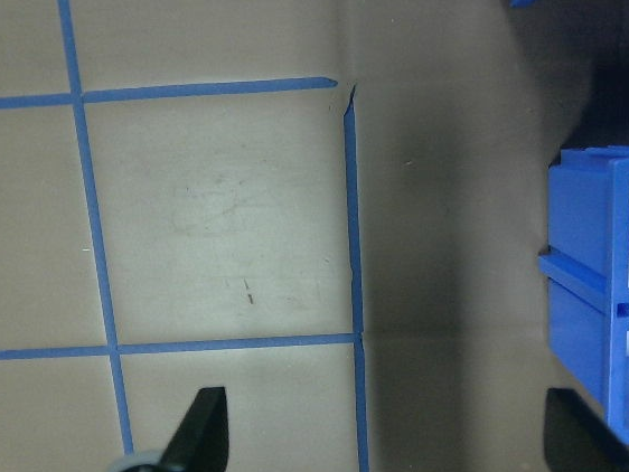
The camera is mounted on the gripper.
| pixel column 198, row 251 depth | 19 inches |
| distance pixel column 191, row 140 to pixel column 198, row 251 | 4 inches |
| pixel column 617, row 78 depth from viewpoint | 17 inches |
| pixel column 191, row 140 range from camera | 18 inches |
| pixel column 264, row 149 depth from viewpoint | 18 inches |
